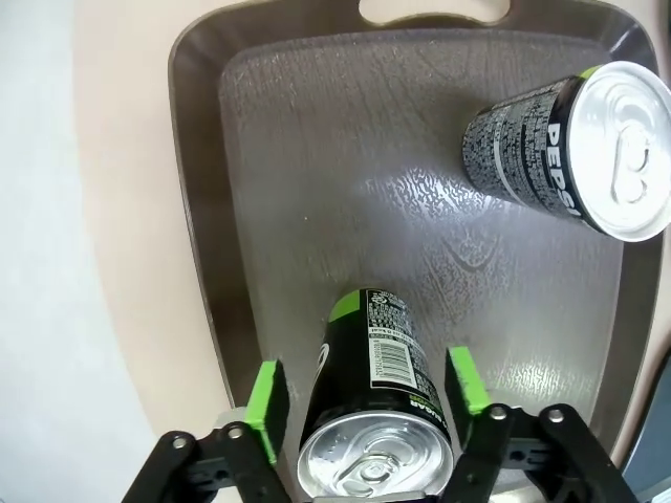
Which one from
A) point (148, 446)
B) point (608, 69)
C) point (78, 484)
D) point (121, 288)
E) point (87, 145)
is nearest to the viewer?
point (608, 69)

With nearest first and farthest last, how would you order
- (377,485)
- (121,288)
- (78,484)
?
(377,485) → (121,288) → (78,484)

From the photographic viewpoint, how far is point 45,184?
8.32 inches

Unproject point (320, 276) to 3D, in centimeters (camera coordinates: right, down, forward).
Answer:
(-0.9, 1.1, 21.7)

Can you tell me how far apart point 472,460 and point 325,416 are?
0.156ft

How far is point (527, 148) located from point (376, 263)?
119mm

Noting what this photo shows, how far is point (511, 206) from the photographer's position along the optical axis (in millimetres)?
200

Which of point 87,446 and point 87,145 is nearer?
point 87,145

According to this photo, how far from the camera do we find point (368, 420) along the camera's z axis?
4.04 inches

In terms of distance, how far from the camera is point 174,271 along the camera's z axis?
22.2 centimetres

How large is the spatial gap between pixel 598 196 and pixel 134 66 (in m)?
0.241

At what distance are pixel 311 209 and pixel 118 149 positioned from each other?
0.419 ft

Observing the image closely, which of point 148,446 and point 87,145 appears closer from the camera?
point 87,145

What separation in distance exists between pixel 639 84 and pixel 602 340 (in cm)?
21.2

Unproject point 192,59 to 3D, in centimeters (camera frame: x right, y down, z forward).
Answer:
(-7.4, -10.3, 17.0)

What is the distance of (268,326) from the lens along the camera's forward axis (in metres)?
0.228

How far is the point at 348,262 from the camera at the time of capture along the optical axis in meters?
0.214

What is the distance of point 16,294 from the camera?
9.41 inches

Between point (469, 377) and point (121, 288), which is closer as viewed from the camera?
point (469, 377)

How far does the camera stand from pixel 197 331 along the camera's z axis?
9.16 inches

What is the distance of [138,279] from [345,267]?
5.29 inches

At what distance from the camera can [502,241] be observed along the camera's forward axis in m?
0.206

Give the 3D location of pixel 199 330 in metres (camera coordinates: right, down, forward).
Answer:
(-0.088, 0.048, 0.233)
